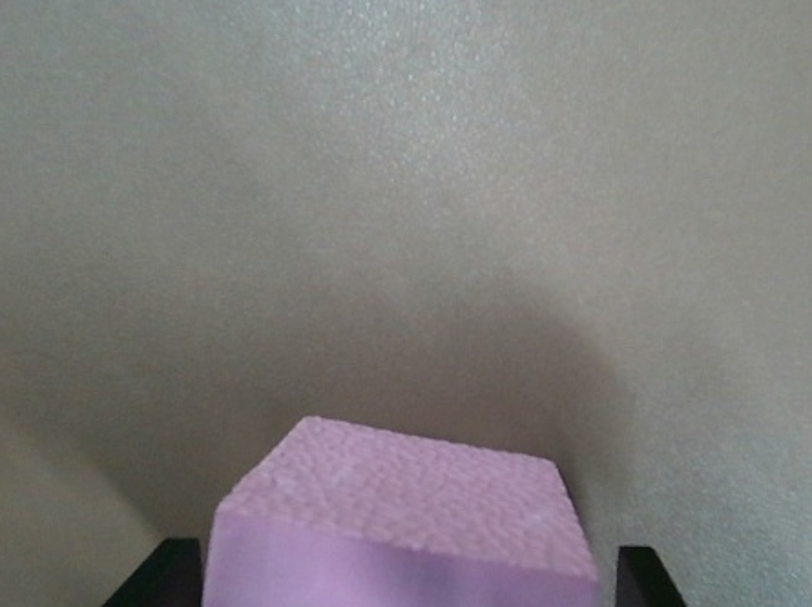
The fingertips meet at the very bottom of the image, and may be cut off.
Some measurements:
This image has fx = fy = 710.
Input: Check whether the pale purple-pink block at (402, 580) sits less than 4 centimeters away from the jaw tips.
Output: no
